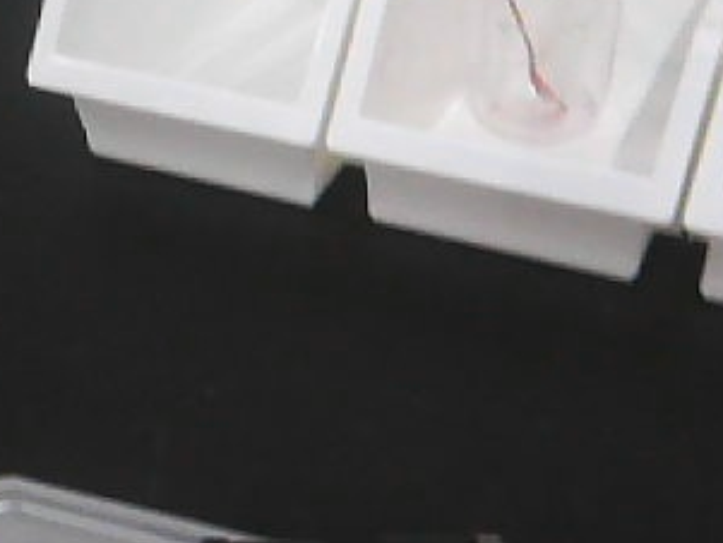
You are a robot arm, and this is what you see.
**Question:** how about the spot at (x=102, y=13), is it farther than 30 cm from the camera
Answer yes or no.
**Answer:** yes

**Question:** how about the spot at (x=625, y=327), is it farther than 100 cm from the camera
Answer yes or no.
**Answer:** no

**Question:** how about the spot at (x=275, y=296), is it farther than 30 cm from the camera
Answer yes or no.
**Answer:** yes

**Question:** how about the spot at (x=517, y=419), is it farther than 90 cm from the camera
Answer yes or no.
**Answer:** no

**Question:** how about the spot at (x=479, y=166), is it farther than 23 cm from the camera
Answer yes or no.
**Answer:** yes

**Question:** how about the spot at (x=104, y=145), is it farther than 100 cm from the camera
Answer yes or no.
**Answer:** no

